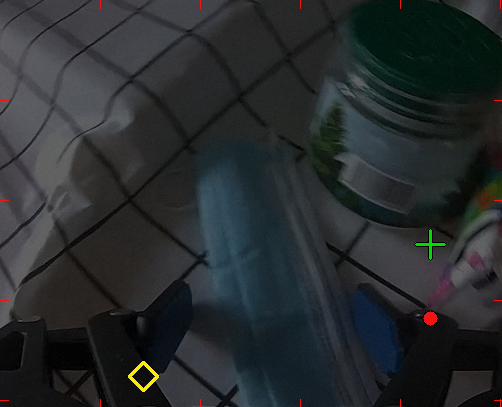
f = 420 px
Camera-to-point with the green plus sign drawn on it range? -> around 17.2 centimetres
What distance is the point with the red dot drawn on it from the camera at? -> around 9.1 centimetres
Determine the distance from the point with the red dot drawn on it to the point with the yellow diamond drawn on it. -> around 6.5 centimetres
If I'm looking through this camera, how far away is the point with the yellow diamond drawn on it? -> around 7.3 centimetres
